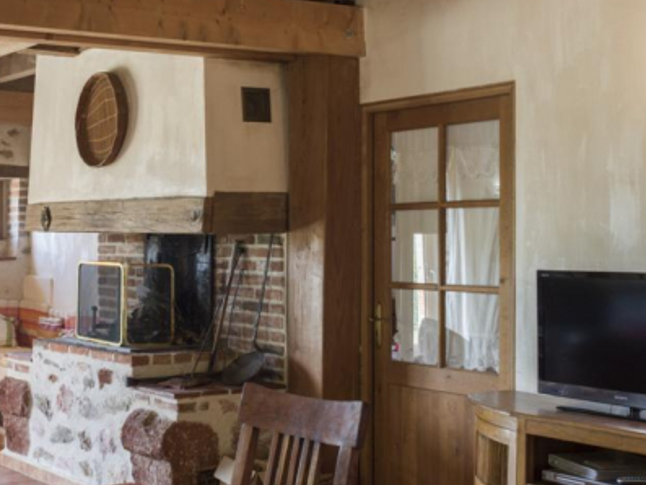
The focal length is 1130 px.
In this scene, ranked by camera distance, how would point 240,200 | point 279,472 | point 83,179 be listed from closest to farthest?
point 279,472 < point 240,200 < point 83,179

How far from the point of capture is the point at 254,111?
502cm

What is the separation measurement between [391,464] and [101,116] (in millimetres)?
2211

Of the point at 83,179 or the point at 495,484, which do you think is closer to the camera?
the point at 495,484

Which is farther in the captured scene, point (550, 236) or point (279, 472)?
point (550, 236)

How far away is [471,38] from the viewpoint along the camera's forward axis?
185 inches

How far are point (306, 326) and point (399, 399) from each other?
1.69ft

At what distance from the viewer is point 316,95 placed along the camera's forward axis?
16.5 feet

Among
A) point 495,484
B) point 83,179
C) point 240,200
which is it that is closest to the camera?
point 495,484

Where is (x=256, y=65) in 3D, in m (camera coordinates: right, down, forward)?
(-0.30, -0.79, 5.05)

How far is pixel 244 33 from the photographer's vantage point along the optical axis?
471 cm

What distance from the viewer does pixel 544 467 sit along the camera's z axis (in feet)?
13.0

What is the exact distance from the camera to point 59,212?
5998 mm

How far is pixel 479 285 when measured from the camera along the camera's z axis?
4.74 m

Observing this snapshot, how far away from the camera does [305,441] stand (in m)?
2.80

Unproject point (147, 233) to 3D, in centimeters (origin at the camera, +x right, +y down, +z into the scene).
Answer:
(-91, -5, 580)

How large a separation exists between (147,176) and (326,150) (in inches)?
34.1

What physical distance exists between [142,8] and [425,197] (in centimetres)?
147

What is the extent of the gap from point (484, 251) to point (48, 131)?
271 cm

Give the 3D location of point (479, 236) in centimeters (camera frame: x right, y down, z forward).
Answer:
(62, -2, 475)

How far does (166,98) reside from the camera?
16.8 feet

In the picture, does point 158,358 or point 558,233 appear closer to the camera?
point 558,233

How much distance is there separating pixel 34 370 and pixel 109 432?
95cm
